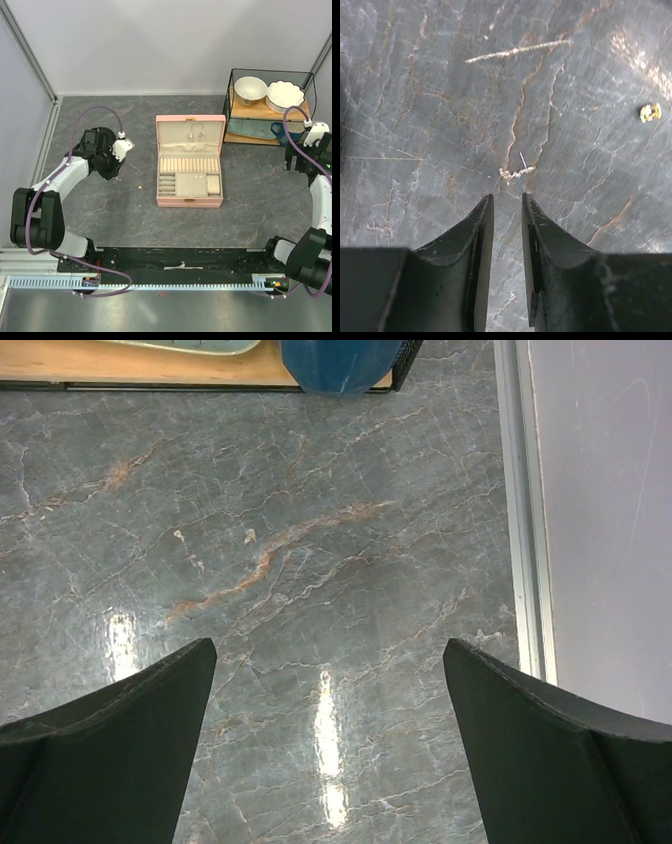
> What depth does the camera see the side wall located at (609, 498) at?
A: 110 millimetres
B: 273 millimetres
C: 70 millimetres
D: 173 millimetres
B
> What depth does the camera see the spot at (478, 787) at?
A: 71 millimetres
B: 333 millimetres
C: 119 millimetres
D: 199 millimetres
C
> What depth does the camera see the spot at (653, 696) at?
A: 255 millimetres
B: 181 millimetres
A
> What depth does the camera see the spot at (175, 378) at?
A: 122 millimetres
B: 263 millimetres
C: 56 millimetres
B
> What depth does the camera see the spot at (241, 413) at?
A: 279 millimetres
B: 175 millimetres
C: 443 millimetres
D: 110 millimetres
A
